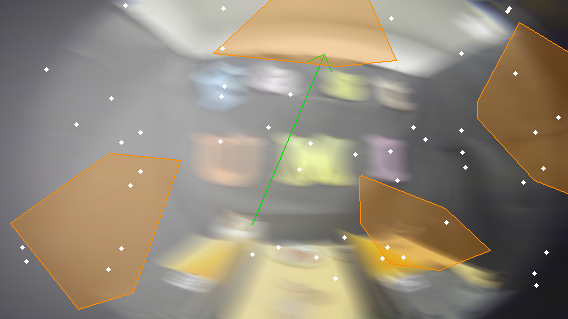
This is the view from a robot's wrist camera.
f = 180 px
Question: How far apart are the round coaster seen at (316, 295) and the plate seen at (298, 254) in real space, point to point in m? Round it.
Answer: I'd say 0.31 m.

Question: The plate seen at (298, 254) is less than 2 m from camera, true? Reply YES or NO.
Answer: YES.

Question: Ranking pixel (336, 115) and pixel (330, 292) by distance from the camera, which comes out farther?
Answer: Pixel (336, 115), it's more distant.

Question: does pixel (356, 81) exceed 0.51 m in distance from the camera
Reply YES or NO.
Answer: YES.

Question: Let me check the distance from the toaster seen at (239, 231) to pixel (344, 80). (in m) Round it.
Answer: roughly 1.20 m

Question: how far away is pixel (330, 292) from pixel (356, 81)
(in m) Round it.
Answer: I'd say 1.36 m.

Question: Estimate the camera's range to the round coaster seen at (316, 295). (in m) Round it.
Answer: Estimated at 0.39 m.

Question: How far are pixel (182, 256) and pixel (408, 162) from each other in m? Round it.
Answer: Roughly 1.42 m.

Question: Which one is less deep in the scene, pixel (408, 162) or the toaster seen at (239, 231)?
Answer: It looks like the toaster seen at (239, 231) is nearer.

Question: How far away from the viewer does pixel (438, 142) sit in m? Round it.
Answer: Depth: 0.95 m.

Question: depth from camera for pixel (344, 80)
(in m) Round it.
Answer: Estimated at 1.09 m.

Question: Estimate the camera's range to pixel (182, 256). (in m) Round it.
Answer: 0.61 m from the camera.

